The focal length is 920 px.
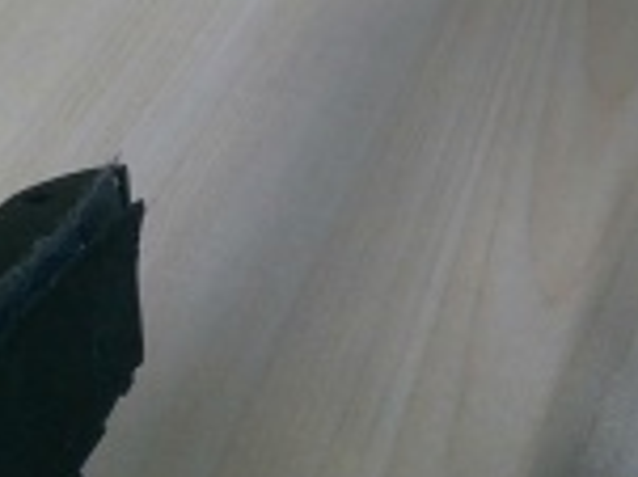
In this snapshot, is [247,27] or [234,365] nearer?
[234,365]

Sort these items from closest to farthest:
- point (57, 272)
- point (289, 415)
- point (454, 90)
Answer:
1. point (57, 272)
2. point (289, 415)
3. point (454, 90)

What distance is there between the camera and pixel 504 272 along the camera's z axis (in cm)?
15.1

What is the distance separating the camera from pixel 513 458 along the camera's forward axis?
13.8cm

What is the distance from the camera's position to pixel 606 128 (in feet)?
0.537

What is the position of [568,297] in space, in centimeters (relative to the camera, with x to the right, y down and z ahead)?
(4.1, 1.0, 14.9)

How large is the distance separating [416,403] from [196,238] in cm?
4.6

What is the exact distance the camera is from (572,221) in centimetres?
15.5

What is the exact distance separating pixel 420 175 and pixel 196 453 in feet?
0.194

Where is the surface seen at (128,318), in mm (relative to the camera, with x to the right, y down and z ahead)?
(-19, 8, 98)

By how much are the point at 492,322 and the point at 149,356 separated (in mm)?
54

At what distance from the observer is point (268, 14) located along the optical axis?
0.179 meters

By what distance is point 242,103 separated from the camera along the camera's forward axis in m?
0.169

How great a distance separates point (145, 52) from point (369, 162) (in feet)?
0.160

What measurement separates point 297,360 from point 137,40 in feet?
0.237

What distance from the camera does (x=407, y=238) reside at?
15.5 centimetres

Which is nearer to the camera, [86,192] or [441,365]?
[86,192]

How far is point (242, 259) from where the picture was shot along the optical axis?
15.5cm

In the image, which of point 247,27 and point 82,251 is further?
point 247,27

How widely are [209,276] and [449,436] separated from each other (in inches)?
1.84

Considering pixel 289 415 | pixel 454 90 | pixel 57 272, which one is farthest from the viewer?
pixel 454 90

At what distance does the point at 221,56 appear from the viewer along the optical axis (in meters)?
0.175

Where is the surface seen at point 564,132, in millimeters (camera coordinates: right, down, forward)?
(45, -19, 163)
